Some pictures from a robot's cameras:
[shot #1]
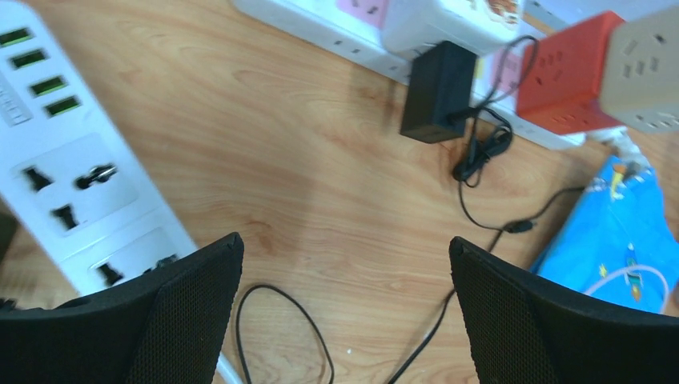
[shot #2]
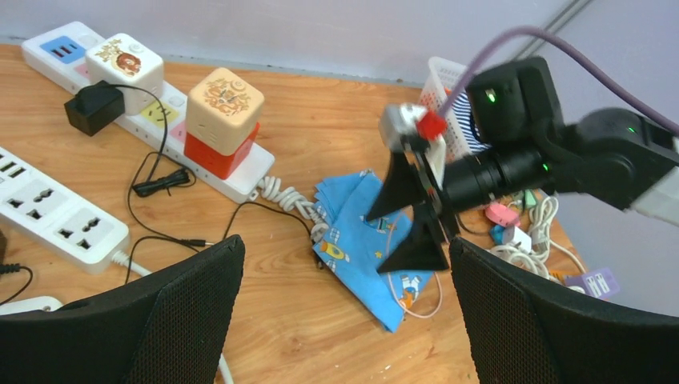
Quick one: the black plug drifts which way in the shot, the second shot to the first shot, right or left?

right

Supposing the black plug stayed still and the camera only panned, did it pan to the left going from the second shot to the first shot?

yes

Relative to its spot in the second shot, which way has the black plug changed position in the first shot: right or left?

right

